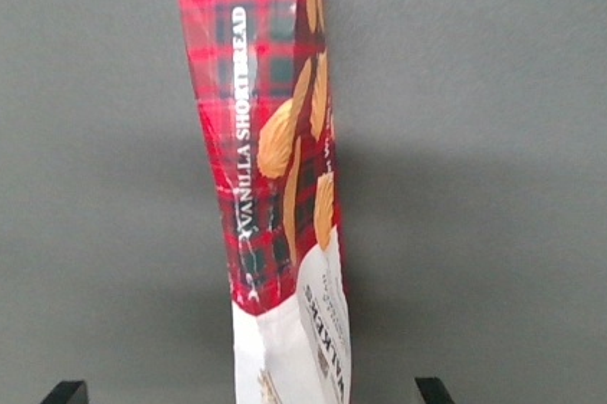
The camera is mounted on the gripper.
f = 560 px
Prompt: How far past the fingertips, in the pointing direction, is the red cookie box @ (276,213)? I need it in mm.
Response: 35

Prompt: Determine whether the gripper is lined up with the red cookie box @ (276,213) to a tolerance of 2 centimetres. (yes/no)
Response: No

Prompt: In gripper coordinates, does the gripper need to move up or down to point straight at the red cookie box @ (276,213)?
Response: up

